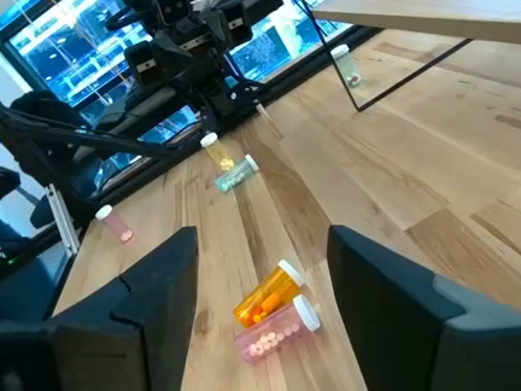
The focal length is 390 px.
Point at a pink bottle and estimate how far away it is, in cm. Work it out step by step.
Position in the image: (292, 322)
Edge pixels: (268, 316), (283, 344)
Apparent size = sqrt((283 - 268)**2 + (344 - 316)**2) = 32 px
Actual size ~ 2.4 cm
Depth = focal length * actual size / apparent size = 390 * 2.4 / 32 = 29.2 cm
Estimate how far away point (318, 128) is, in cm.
54.5
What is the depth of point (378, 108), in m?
0.493
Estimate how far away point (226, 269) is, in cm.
41.0
